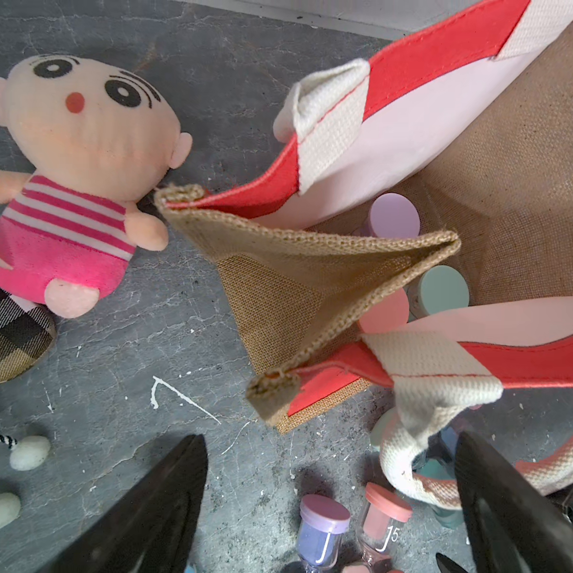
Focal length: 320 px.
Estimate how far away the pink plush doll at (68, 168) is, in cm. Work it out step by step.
Real size ≈ 16.7 cm
Edge pixels: (36, 302), (95, 61)
Size in pixels = √((95 - 36)² + (302 - 61)²) = 248 px
Distance = focal length · real size / size in pixels = 320 · 16.7 / 248 = 21.5 cm
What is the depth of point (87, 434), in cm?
25.9
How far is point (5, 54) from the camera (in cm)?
29.2
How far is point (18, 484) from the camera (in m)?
0.243
